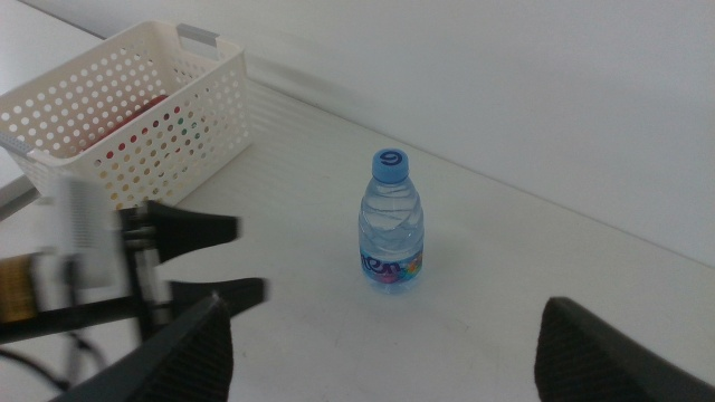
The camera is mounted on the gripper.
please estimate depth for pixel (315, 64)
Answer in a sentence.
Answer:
Pixel (315, 64) has a depth from the camera of 72.4 cm.
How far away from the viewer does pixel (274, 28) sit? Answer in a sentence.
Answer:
Along the camera's viewing axis, pixel (274, 28) is 73.2 cm out.
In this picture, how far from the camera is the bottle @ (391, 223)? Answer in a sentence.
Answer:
The estimated depth of the bottle @ (391, 223) from the camera is 45.8 cm.
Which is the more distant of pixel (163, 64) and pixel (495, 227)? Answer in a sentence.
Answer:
Between pixel (163, 64) and pixel (495, 227), the more distant from the lens is pixel (163, 64).
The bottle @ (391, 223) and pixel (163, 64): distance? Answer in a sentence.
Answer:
A straight line from the bottle @ (391, 223) to pixel (163, 64) would be 46.7 cm long.
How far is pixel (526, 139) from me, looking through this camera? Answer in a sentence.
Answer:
Pixel (526, 139) is at a depth of 58.3 cm.
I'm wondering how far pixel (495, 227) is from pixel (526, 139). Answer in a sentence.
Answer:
In the real scene, pixel (526, 139) and pixel (495, 227) are separated by 10.8 cm, point to point.
